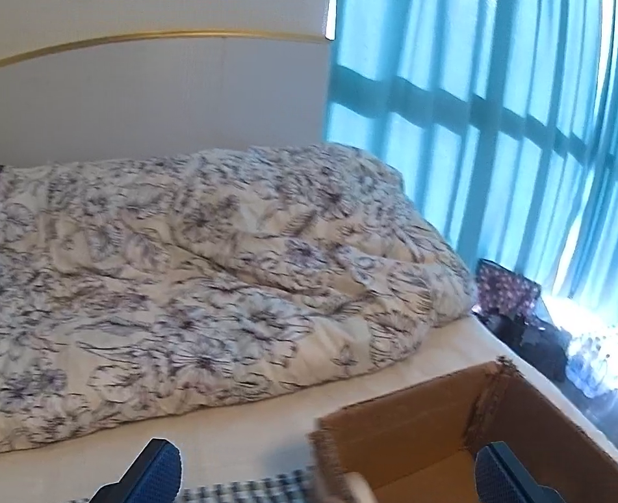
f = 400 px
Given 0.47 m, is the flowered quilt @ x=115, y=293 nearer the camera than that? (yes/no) no
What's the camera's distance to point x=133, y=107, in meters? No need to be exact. 1.00 m
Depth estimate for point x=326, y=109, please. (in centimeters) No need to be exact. 129 cm
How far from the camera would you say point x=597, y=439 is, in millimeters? 419 mm
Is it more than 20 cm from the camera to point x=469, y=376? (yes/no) yes
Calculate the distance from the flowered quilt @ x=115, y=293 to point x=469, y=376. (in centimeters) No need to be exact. 53 cm
